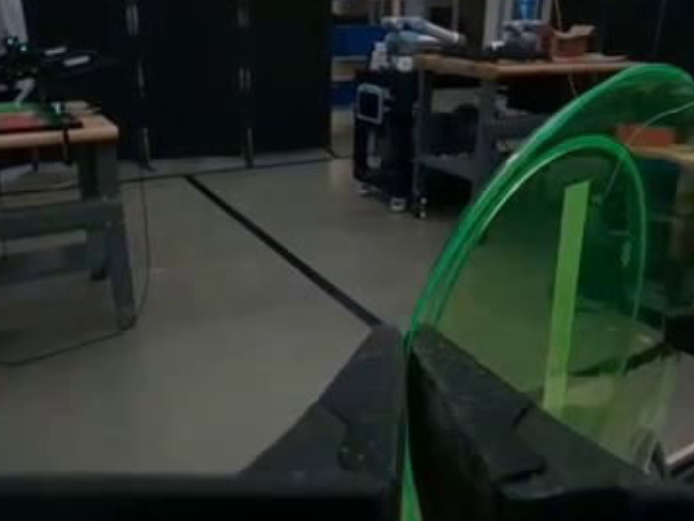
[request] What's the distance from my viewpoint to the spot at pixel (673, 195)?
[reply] 0.18 m
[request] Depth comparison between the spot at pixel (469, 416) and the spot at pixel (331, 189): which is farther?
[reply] The spot at pixel (331, 189)
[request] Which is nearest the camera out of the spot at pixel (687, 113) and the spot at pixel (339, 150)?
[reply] The spot at pixel (687, 113)
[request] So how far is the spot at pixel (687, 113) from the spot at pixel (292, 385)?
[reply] 2.25 m
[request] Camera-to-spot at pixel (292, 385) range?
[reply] 2.35 m
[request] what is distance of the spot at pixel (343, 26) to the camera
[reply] 5.53 m
